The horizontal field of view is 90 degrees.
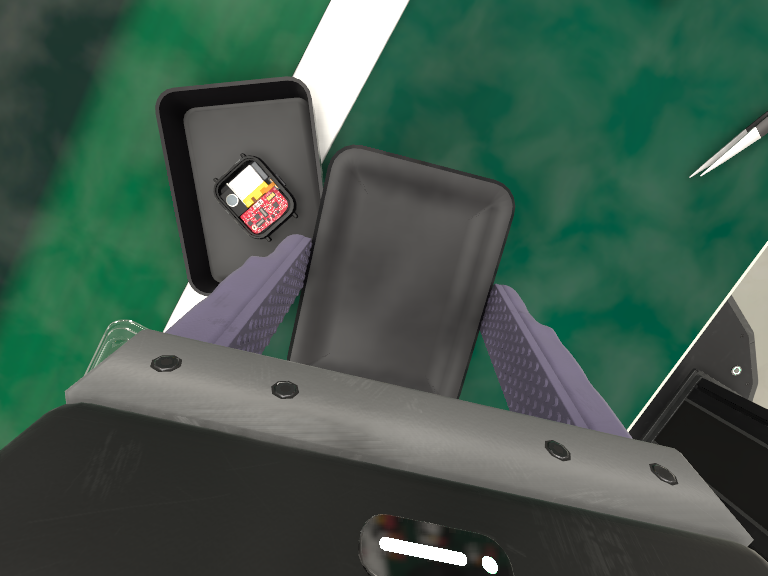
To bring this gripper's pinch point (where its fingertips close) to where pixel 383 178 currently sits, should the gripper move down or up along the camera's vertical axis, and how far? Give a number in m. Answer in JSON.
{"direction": "up", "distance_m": 0.047}

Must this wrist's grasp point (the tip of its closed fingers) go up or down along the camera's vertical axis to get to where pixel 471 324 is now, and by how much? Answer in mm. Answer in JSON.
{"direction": "down", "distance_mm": 20}

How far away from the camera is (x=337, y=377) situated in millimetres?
74

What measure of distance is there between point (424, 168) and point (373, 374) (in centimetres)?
10.0

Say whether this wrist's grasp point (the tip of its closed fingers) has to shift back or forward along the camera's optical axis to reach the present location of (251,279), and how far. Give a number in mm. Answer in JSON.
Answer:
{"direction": "back", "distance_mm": 61}

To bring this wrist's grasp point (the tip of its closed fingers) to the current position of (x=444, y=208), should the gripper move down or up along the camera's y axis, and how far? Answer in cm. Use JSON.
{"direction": "up", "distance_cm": 3.4}

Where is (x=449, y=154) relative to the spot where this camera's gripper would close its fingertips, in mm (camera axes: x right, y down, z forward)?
(35, -82, 57)

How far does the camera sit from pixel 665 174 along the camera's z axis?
0.25 m

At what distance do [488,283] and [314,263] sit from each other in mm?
82

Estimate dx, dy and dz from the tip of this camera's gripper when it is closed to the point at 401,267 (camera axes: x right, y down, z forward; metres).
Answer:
(0.001, -0.007, -0.005)

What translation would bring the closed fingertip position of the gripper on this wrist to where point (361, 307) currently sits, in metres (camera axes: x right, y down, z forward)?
(-0.018, 0.012, -0.002)

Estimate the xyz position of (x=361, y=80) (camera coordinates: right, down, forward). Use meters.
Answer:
(-0.014, -0.125, 0.232)

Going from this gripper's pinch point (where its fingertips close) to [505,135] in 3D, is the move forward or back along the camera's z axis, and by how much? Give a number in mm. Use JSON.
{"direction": "forward", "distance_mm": 56}

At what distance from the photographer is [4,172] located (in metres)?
0.24

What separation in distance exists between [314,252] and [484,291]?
3.21 inches

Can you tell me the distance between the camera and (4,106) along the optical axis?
9.16 inches

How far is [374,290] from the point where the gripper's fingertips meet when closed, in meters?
0.01

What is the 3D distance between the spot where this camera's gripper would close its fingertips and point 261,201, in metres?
0.11

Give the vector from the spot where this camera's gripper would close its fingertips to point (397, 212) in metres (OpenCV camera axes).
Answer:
(-0.001, -0.032, -0.010)

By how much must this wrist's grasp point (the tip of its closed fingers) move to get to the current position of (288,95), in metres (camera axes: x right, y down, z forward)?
(-0.063, -0.111, 0.040)
